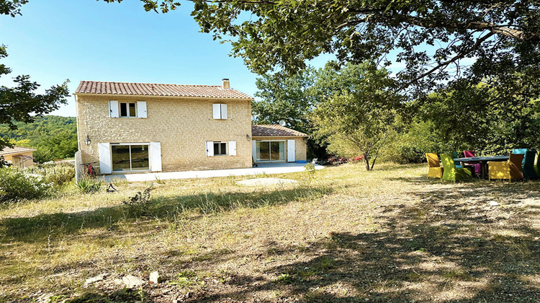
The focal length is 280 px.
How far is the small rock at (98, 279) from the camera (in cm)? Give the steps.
Edges: (84, 282), (109, 274)
Actual size: about 27.0 cm
Size in pixels = sqrt((109 - 84)^2 + (282 - 274)^2) = 26 px
Distance from the camera = focal length * actual size / size in pixels = 280 * 27.0 / 26 = 290.8 cm
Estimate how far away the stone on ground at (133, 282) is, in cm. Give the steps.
Edges: (123, 283), (142, 280)
Actual size: about 19.6 cm
Size in pixels = sqrt((142 - 123)^2 + (283 - 280)^2) = 19 px
Distance from the camera = focal length * actual size / size in pixels = 280 * 19.6 / 19 = 288.8 cm
